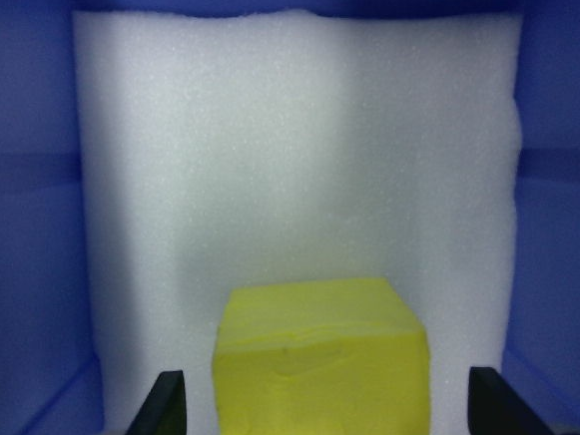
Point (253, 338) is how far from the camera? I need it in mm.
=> About 136 millimeters
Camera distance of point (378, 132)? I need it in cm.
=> About 17.9 centimeters
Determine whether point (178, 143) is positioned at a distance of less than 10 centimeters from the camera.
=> No
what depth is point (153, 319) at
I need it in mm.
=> About 189 millimeters
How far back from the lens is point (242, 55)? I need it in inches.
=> About 6.8 inches
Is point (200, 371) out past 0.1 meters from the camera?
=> Yes
